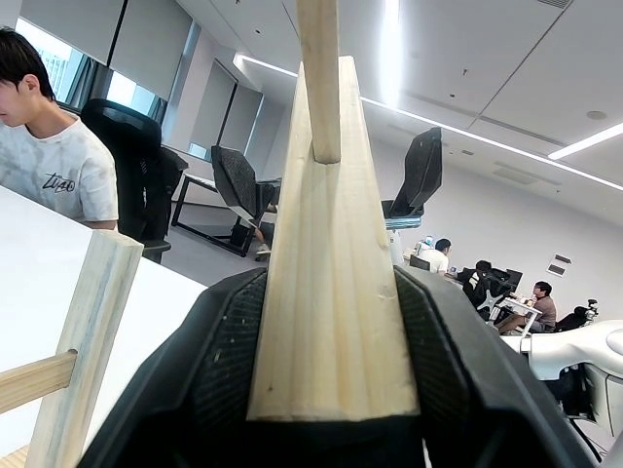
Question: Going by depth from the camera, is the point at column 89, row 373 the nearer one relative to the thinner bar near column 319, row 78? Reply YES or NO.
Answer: NO.

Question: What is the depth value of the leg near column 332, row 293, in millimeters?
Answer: 85 millimeters.

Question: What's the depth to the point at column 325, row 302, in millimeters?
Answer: 84 millimeters.

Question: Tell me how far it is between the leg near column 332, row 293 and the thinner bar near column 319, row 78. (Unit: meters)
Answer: 0.066 meters.

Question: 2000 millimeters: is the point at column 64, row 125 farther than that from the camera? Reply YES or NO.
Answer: NO.

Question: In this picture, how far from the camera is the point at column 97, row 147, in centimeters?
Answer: 99.1 centimeters.

